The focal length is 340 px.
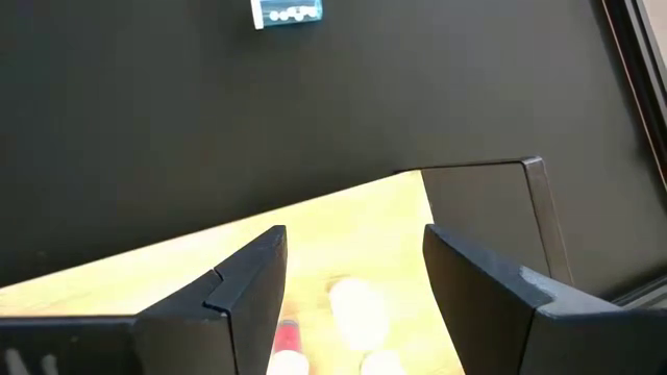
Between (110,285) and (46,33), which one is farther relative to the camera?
(46,33)

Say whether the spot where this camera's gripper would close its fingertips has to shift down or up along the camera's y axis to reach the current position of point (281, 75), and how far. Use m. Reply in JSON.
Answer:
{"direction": "up", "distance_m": 0.123}

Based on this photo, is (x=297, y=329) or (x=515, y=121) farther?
(x=515, y=121)

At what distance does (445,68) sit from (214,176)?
0.818ft

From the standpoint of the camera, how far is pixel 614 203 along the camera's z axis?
1.199ft

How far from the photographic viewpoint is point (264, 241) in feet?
0.305

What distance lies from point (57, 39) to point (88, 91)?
0.051 metres

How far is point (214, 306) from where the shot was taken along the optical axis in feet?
0.199

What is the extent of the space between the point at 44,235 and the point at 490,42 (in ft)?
1.503

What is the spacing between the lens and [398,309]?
0.939ft

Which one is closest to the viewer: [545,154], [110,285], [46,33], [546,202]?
[546,202]

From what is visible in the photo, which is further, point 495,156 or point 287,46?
point 495,156

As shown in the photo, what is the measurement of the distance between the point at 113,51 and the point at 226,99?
0.107 m

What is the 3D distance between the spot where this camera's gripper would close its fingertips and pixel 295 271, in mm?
178

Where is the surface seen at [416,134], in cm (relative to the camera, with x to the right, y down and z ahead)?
(8.3, -5.2, 33.6)

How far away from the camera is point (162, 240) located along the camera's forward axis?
0.304m

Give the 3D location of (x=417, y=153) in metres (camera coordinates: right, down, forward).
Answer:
(0.084, -0.033, 0.336)

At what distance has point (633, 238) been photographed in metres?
0.368

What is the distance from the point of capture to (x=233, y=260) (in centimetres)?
8.1

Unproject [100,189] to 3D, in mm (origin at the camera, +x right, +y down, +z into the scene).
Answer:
(-205, 2, 298)

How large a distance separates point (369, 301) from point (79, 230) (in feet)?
0.850

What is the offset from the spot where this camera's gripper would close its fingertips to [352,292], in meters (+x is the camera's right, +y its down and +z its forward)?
(0.006, 0.068, 0.172)

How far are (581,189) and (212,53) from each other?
40.0 cm

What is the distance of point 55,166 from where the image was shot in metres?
0.293

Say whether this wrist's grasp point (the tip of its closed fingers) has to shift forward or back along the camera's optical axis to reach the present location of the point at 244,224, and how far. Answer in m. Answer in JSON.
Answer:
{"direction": "forward", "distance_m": 0.161}

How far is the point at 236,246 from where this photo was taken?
10.62 inches

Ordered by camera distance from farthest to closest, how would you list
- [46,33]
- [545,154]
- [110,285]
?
[545,154] → [46,33] → [110,285]
